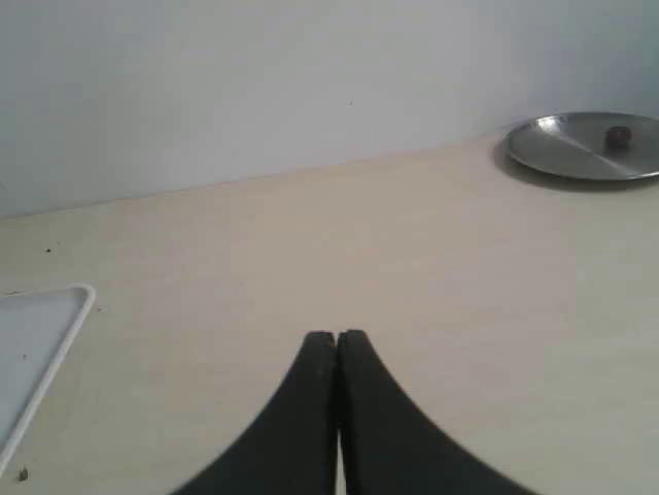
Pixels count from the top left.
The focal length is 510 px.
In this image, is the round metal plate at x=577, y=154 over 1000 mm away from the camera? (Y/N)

N

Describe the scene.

A mostly bare, light-coloured surface stretches back to a plain pale wall. A round, shiny silver lid or plate with a dark knob-like object on it sits at the far right, and part of a pale, white-rimmed tray or board shows at the left edge. The dark tips of a gripper reach in from the bottom.

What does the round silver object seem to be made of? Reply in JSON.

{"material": "metal"}

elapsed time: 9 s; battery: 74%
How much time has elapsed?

The elapsed time is 9 seconds.

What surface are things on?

They are on a light beige, mostly bare tabletop or counter.

